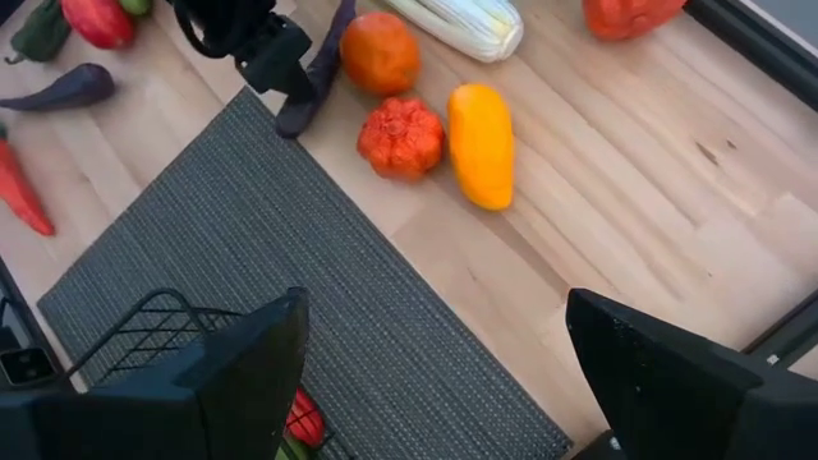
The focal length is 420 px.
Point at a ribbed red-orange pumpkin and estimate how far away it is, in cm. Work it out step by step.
Pixel: (403, 137)
Edge pixels: (374, 110), (432, 168)
Apparent size = sqrt((432 - 374)**2 + (168 - 110)**2) = 82 px
True size ~ 7.4 cm
Distance = focal length * true size / apparent size = 420 * 7.4 / 82 = 37.9 cm
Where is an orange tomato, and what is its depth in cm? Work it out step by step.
Pixel: (380, 54)
Edge pixels: (342, 63), (418, 44)
Apparent size = sqrt((418 - 342)**2 + (63 - 44)**2) = 78 px
True size ~ 7.2 cm
Distance = focal length * true size / apparent size = 420 * 7.2 / 78 = 38.8 cm
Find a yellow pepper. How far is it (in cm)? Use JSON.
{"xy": [481, 143], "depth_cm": 35.2}
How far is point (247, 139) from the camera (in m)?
0.452
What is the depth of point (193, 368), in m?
0.063
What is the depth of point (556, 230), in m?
0.376
